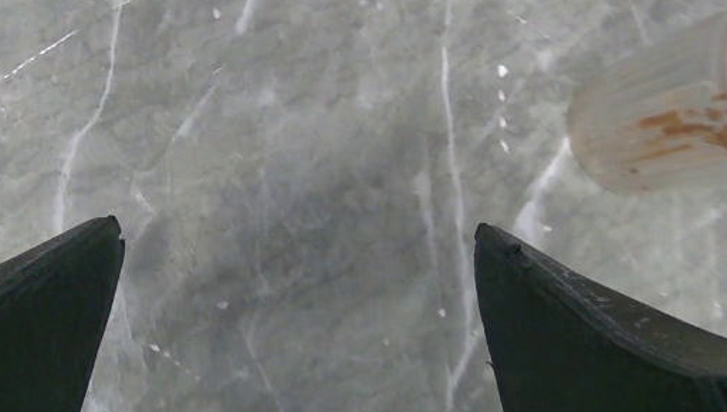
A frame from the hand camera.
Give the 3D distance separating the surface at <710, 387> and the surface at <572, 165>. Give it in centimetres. 18.6
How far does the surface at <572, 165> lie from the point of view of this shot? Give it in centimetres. 24.3
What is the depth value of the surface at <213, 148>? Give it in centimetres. 21.4
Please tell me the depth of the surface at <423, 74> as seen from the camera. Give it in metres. 0.233
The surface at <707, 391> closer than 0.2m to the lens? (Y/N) Y.
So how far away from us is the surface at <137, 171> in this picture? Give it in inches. 8.2
